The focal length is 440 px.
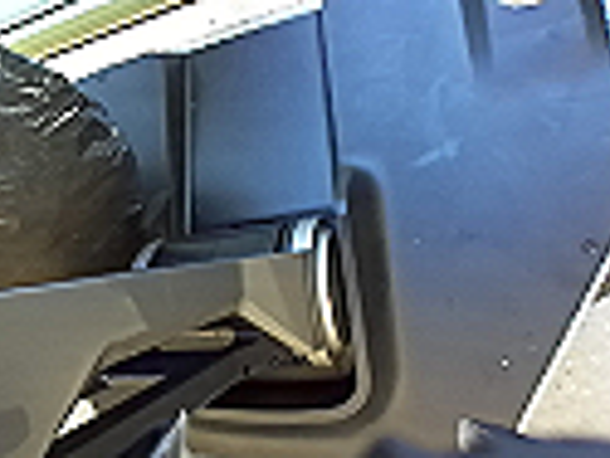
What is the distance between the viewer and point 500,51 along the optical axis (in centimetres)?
38.7

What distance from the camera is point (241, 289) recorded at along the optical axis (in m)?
0.247

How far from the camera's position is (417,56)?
406mm

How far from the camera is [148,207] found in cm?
49.3

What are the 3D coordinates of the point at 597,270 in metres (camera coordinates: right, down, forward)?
(0.217, 0.031, 0.352)

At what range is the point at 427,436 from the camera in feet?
1.191

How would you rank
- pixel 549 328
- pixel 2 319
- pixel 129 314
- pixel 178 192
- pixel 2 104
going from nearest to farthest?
1. pixel 2 319
2. pixel 129 314
3. pixel 2 104
4. pixel 549 328
5. pixel 178 192

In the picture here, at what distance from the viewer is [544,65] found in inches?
14.89

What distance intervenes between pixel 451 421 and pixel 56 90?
0.395 meters

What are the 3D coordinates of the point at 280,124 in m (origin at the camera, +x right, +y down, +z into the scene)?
(-0.026, -0.108, 0.454)

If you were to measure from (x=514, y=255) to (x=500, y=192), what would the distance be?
0.170ft

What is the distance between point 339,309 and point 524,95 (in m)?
0.232

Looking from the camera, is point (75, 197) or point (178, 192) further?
point (178, 192)

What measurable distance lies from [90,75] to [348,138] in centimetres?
34.6

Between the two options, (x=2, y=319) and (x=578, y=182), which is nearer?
(x=2, y=319)

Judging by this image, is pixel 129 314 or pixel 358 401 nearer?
pixel 129 314

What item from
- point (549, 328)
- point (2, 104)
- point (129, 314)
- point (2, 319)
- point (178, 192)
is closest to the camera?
point (2, 319)

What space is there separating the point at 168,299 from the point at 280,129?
30.0cm

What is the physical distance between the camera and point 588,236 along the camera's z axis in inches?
14.04

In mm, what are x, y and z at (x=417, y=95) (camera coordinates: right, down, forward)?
(98, -119, 401)

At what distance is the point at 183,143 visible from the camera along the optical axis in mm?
501

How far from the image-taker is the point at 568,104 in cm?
37.0

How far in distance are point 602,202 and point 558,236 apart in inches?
1.54
